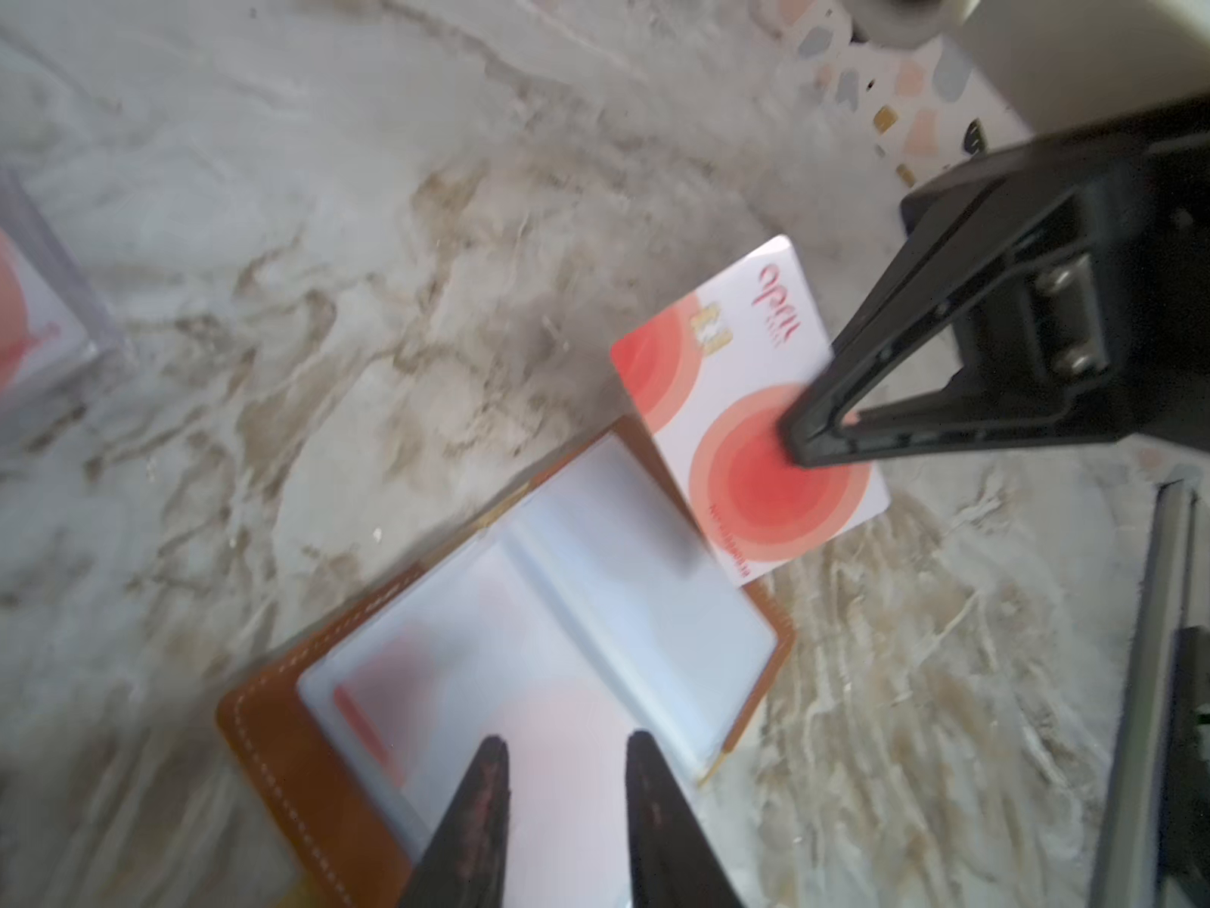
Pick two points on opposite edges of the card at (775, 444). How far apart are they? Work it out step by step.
Real size ≈ 8.4 cm
Edges: (695, 290), (826, 540)
Size in pixels = √((826 − 695)² + (540 − 290)²) = 282 px
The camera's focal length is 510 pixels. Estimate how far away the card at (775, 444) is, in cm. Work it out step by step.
Distance = focal length × real size / size in pixels = 510 × 8.4 / 282 = 15.2 cm
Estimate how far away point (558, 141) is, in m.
0.274
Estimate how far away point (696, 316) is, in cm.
14.1
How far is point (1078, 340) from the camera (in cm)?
12.4
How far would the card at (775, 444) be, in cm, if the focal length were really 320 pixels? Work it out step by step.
Distance = focal length × real size / size in pixels = 320 × 8.4 / 282 = 9.5 cm
